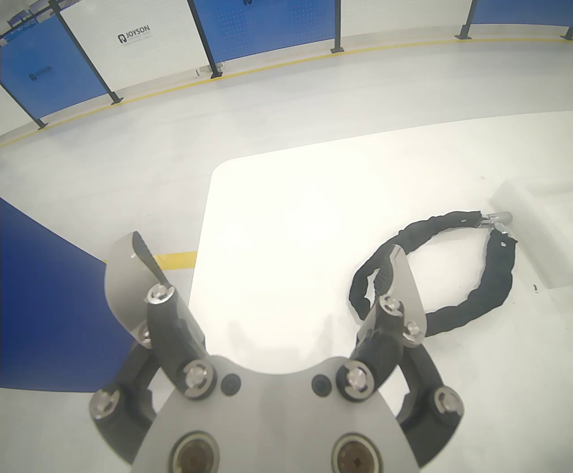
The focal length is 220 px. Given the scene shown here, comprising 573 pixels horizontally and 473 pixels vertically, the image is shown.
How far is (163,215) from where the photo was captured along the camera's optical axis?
1377mm

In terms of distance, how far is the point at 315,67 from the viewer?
229.3cm

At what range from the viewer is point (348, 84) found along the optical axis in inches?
77.93

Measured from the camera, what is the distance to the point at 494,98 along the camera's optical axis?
1.555 m

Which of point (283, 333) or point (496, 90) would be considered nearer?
point (283, 333)

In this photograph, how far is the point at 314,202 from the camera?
40.0 cm

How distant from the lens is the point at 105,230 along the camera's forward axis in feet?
4.570

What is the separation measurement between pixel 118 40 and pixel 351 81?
272.1 cm

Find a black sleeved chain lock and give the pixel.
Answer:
(447, 269)

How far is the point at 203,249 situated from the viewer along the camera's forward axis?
38.4cm

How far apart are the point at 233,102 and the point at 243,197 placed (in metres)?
2.168

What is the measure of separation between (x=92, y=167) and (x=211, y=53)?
1911 mm

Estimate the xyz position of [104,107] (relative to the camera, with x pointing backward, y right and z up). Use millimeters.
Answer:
(-2843, -2456, 1823)

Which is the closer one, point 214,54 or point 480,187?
point 480,187

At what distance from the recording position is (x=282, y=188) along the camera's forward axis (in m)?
0.433

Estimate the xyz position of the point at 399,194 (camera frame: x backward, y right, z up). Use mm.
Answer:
(-378, 217, 75)

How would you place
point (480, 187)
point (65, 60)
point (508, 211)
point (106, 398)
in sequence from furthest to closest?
point (65, 60), point (480, 187), point (508, 211), point (106, 398)

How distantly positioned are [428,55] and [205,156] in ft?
8.355
